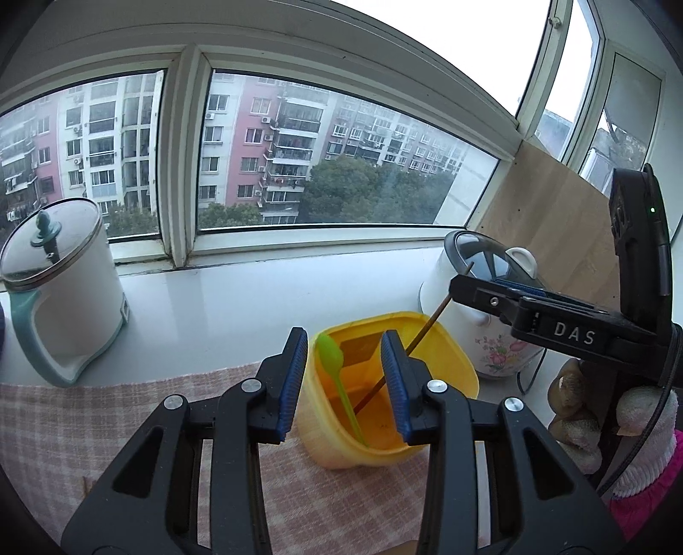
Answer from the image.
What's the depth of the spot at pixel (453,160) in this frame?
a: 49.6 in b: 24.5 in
b
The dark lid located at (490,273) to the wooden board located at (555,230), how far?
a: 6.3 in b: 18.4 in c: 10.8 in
b
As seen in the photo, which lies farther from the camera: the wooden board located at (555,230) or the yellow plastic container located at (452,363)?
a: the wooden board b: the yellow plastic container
a
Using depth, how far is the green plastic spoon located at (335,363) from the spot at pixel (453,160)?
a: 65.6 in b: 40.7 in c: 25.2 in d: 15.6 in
c
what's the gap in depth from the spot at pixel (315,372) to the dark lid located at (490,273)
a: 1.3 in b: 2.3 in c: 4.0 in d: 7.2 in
d
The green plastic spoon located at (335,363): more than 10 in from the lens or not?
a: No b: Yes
a
